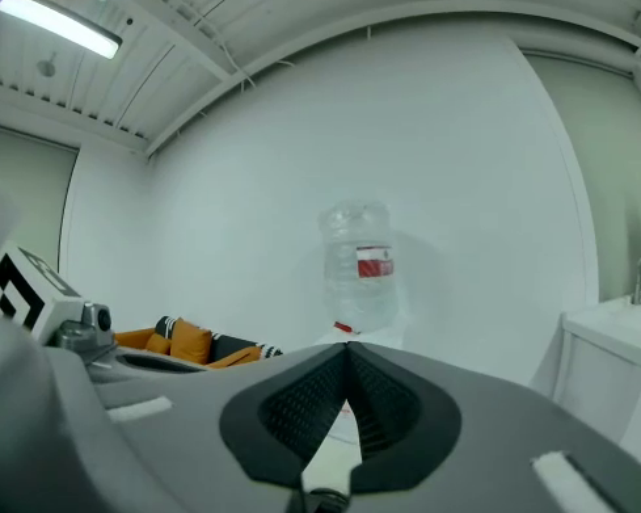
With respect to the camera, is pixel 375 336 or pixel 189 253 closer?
pixel 375 336

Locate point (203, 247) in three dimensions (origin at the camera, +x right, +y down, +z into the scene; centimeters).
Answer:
(-93.4, -6.6, 150.3)

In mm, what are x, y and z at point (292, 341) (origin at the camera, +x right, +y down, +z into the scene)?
(-163, 483, 1090)

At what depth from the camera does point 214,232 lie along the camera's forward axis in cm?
144.9

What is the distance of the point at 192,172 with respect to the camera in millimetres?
1692

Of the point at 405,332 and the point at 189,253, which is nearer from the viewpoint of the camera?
the point at 405,332

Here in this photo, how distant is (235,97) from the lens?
4.952 feet

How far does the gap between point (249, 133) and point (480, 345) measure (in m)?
1.950

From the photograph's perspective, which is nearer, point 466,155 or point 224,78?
point 466,155

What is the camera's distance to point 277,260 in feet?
3.785

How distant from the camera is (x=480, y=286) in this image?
26.22 inches

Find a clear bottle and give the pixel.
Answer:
[361,257]

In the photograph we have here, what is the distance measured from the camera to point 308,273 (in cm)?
105.5

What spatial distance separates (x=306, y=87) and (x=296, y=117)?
0.277 metres

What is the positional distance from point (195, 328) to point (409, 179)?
167.4 centimetres

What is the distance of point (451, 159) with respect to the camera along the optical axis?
0.731 meters

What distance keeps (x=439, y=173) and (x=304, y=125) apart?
878 mm

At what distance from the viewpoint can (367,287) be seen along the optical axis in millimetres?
626
